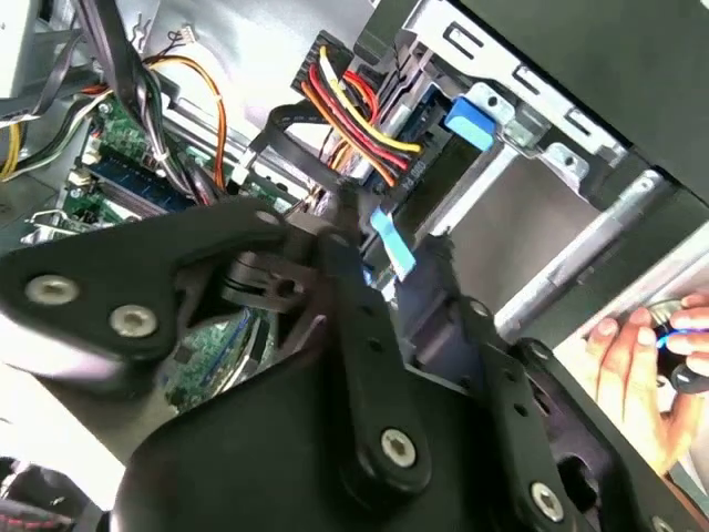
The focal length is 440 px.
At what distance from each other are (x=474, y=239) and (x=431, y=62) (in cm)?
14.7

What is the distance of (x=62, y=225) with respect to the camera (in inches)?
12.37

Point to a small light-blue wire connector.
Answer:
[393,242]

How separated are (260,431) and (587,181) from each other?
0.466 feet

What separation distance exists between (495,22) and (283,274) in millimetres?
91

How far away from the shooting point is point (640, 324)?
36.5cm

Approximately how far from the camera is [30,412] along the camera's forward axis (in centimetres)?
6.2

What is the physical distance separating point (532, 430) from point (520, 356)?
0.120 feet

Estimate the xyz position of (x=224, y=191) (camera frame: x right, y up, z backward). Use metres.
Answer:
(-0.077, 0.044, -0.266)

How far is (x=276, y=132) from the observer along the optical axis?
0.161m

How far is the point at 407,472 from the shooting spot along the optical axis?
0.198ft

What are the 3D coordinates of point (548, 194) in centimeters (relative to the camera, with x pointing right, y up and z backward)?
(9.9, 3.5, -22.1)

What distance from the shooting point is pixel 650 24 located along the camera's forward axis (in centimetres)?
11.9

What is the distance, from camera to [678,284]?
36.4cm

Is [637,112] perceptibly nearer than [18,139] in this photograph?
Yes

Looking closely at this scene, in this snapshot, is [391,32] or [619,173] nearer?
[391,32]

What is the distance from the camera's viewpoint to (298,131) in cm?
30.7

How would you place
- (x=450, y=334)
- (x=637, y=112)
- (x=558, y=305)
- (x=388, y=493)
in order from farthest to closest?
(x=558, y=305) → (x=637, y=112) → (x=450, y=334) → (x=388, y=493)
